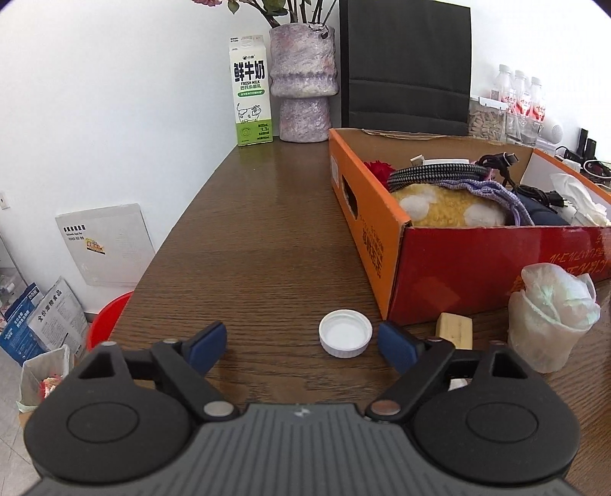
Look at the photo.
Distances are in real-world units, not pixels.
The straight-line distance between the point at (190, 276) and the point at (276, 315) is 8.3cm.
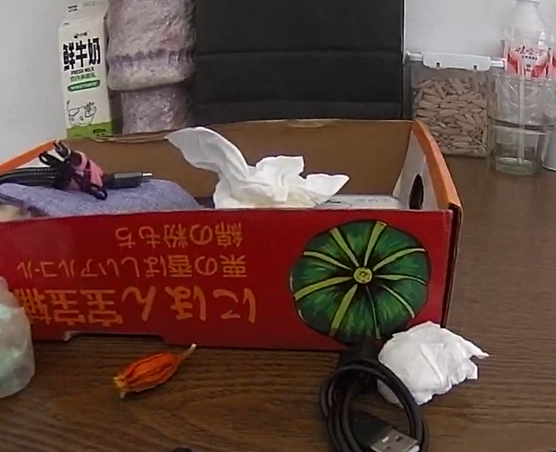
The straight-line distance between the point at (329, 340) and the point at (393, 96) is 43.1cm.
